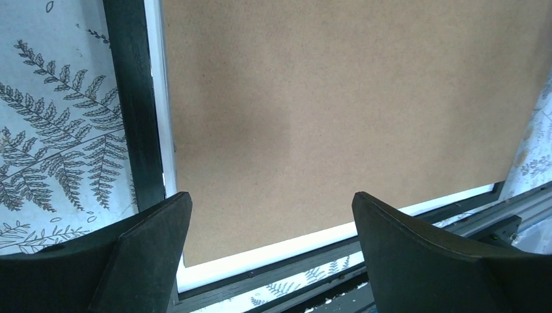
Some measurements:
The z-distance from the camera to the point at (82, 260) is 2.6 inches.
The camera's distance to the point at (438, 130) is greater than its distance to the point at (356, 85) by 2.5 inches.
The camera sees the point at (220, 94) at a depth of 6.6 inches.
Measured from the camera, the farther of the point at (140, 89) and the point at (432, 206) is the point at (432, 206).
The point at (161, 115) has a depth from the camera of 6.2 inches.
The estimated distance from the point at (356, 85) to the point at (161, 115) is 5.5 inches.
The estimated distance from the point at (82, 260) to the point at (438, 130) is 11.7 inches.
